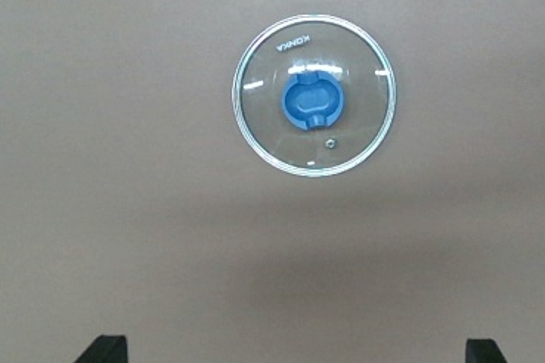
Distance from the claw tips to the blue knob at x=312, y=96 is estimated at 0.42 m.
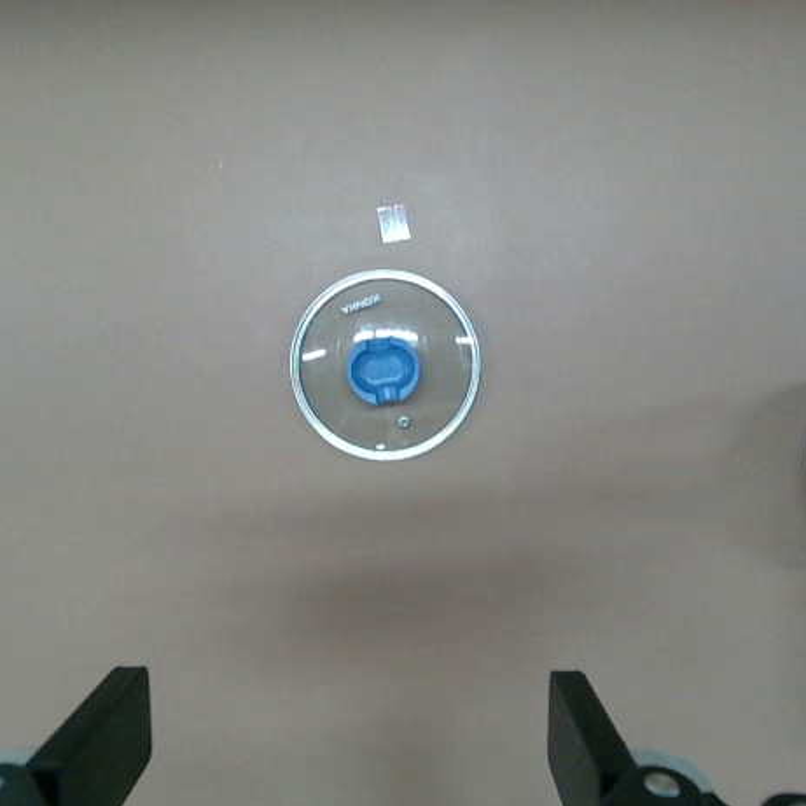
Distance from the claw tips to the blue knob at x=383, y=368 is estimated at 0.43 m.
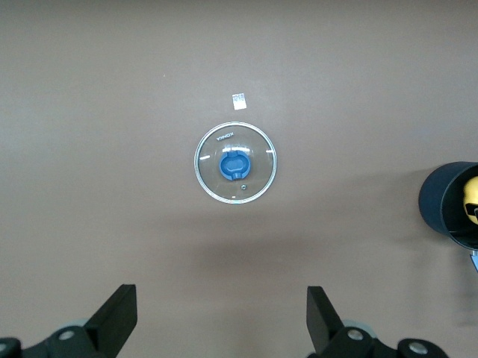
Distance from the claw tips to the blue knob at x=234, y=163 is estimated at 0.42 m.
